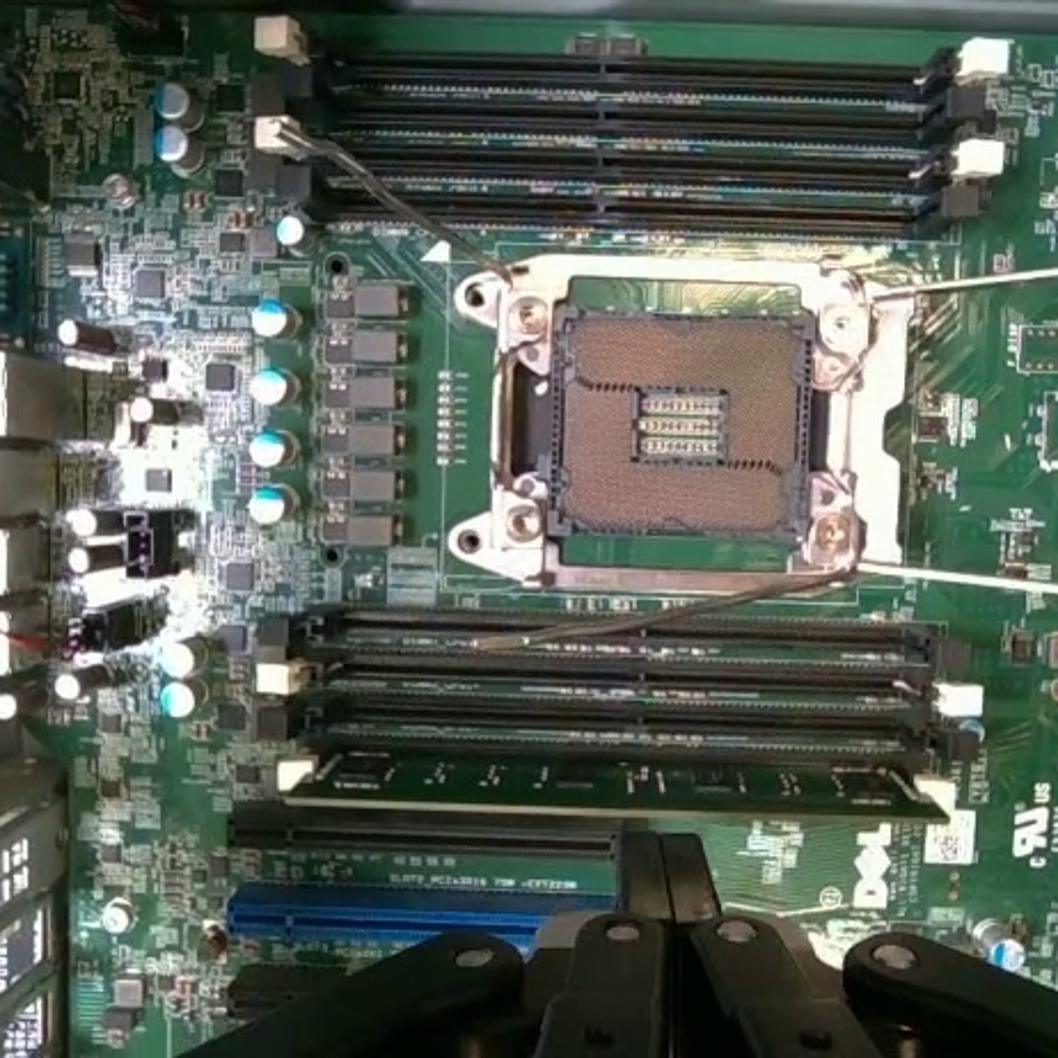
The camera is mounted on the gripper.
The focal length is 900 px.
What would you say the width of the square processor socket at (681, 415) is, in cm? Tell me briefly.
Side to side, the width of the square processor socket at (681, 415) is about 5.8 cm.

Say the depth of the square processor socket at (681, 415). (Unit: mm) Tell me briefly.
Looking through the camera, the square processor socket at (681, 415) is about 207 mm away.

